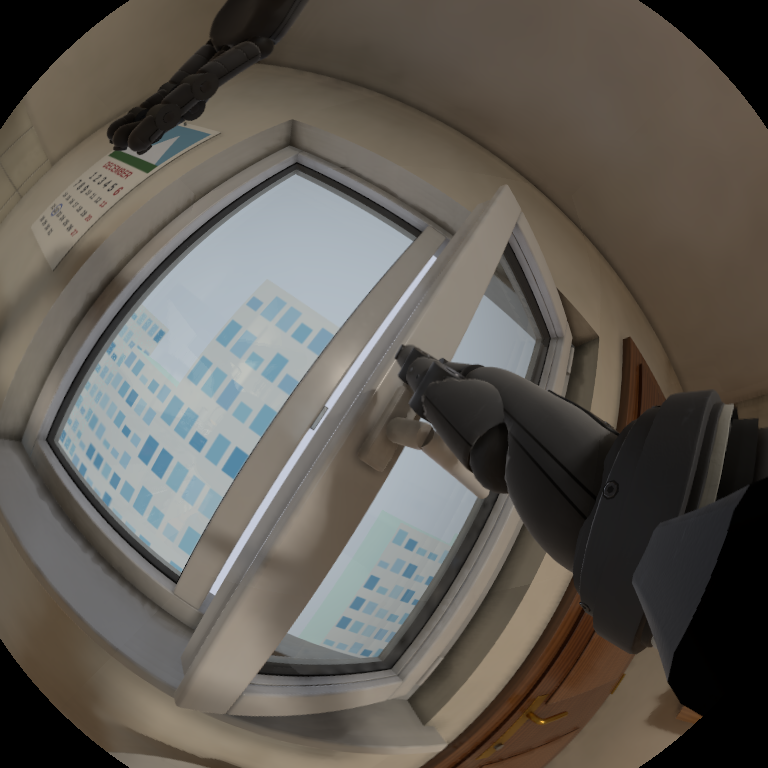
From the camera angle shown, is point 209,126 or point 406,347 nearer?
point 406,347

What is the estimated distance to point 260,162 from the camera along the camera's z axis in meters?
0.47

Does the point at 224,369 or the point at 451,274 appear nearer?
the point at 451,274

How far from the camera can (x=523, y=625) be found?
319mm

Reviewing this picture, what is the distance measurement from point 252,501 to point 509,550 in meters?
0.47

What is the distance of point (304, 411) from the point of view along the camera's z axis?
391 mm

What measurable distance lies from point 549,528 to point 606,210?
104.3cm

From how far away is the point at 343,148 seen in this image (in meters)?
0.48

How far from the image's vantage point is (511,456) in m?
0.07

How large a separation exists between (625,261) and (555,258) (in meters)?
0.45

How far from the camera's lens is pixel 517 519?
0.42 meters

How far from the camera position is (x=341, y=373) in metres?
0.42

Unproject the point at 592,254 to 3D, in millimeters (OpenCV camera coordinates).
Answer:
(692, -430, 668)

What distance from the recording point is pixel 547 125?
45.8 cm

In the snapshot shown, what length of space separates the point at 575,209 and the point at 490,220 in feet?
2.20

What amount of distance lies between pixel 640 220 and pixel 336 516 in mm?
1111

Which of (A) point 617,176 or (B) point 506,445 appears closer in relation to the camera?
(B) point 506,445

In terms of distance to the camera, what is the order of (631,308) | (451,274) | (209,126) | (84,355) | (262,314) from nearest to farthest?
(451,274)
(84,355)
(209,126)
(631,308)
(262,314)

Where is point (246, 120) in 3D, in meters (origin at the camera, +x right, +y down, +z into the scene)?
(-0.335, -0.642, 0.396)

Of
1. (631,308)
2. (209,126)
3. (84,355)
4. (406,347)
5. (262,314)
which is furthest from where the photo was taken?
(262,314)

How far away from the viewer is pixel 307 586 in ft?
0.60

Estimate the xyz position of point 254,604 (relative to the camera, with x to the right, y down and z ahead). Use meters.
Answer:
(-0.102, 0.175, 0.154)

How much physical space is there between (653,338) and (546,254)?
725 millimetres
